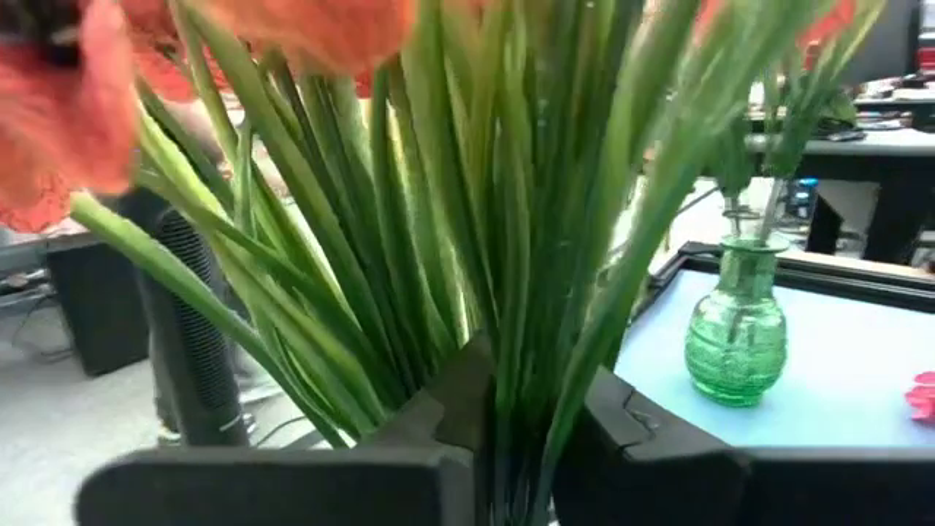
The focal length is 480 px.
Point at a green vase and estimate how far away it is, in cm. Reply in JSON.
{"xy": [735, 342], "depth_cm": 36.2}
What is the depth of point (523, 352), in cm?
8.0
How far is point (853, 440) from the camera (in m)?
0.338
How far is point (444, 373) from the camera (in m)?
0.081
